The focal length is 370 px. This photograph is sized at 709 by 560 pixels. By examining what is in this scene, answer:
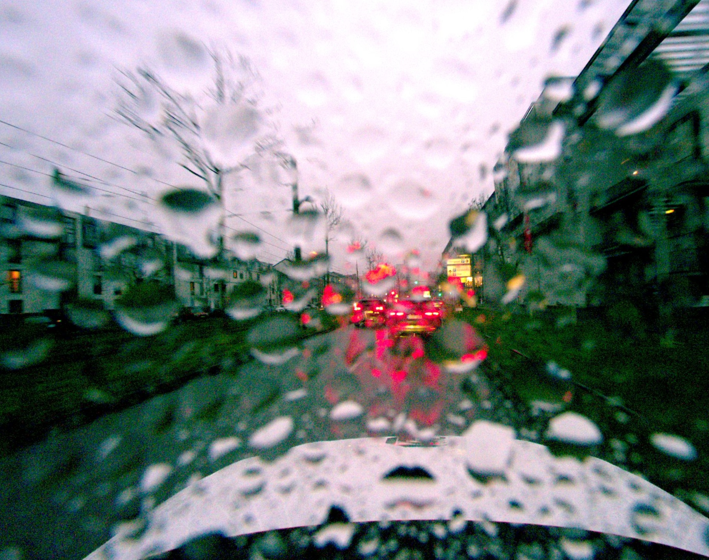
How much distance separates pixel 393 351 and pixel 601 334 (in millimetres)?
6622

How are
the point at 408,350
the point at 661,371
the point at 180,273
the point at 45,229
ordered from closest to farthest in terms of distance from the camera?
the point at 661,371 → the point at 408,350 → the point at 45,229 → the point at 180,273

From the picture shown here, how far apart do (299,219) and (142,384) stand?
12119 millimetres

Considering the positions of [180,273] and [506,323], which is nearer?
[506,323]

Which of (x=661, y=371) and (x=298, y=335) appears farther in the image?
(x=298, y=335)

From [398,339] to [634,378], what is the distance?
23.8ft

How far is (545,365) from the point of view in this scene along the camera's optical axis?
636cm

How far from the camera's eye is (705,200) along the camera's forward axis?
20.0m

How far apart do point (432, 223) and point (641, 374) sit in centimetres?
2618

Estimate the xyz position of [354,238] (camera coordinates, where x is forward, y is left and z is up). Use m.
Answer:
(37.85, -0.31, 4.11)

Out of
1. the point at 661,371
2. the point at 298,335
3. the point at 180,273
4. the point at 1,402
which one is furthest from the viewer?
the point at 180,273

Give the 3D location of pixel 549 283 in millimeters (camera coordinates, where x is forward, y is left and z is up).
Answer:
(37543, -21522, -328)

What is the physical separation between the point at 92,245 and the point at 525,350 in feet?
170

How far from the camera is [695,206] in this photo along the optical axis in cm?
1670

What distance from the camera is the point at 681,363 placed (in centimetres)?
586

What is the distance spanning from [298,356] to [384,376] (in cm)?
275

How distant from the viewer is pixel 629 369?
5765 mm

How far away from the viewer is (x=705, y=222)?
2001 centimetres

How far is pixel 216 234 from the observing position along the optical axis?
39.1 feet

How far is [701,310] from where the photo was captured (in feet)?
53.7

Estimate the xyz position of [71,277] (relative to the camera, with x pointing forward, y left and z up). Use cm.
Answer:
(4650, 3088, 17)

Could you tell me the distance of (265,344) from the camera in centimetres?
1201

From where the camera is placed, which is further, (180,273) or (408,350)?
(180,273)
